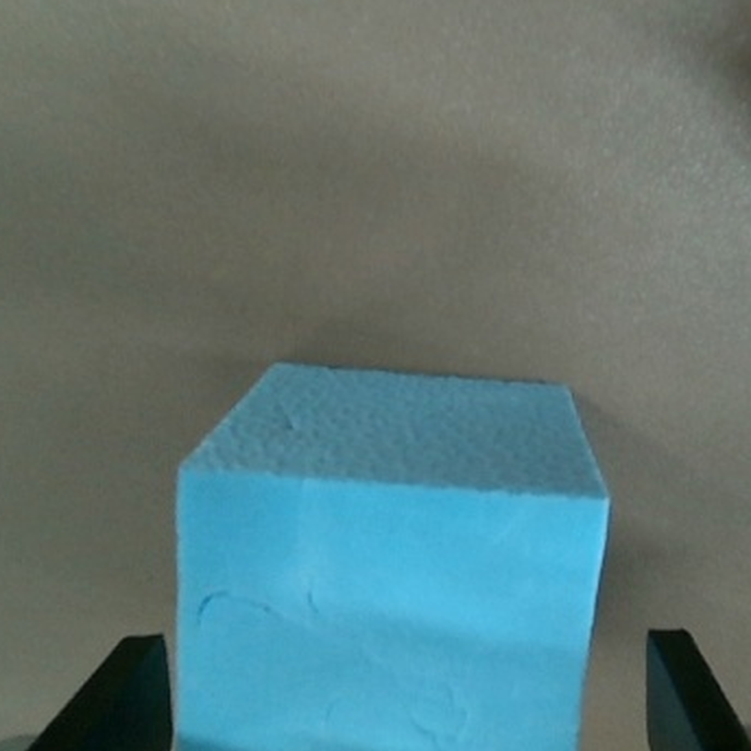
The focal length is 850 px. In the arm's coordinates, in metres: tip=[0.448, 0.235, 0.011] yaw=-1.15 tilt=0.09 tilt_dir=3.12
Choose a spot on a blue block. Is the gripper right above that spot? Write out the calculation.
Blue block: at (389, 614)
Going straight down, the gripper lands at: (408, 651)
Offset right in the picture ≈ 0.002 m
Offset up in the picture ≈ 0.032 m
Picture right, in the arm's axes = (cos(yaw), sin(yaw)) = (cos(-1.15), sin(-1.15)) = (0.408, -0.913)
Picture up, in the arm's axes = (-sin(yaw), cos(yaw)) = (0.913, 0.408)
Move = offset right × picture right + offset up × picture up = 0.002 × (0.408, -0.913) + 0.032 × (0.913, 0.408) = (0.030, 0.011) m
Goal = tip + move = (0.448, 0.235) + (0.030, 0.011) = (0.478, 0.246) m
Distance to move = √(0.030² + 0.011²) = 0.032 m
Lined up (within 0.02 m)? 0.032 ≥ 0.02, so no
